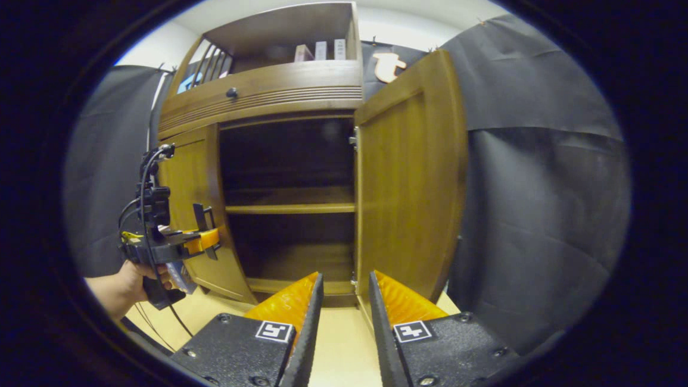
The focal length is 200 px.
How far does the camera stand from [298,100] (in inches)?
12.70

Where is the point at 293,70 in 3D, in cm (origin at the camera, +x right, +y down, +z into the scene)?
(-10.3, -28.8, 30.9)

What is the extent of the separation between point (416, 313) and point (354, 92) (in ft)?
1.245

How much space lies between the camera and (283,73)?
310 mm

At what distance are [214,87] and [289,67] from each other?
19.2cm

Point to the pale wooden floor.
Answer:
(338, 344)

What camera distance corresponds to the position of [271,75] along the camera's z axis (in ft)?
1.014

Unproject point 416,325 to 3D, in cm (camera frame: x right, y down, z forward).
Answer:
(3.1, 6.4, 5.9)

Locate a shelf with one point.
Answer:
(289,208)

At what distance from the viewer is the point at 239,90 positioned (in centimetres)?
31.2

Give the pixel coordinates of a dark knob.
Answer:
(232, 93)

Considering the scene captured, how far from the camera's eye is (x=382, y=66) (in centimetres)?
79.5

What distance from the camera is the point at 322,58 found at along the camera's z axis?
12.63 inches

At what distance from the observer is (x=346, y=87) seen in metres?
0.319

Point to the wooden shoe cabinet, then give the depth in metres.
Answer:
[273, 88], 0.316 metres

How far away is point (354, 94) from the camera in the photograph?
1.052 feet
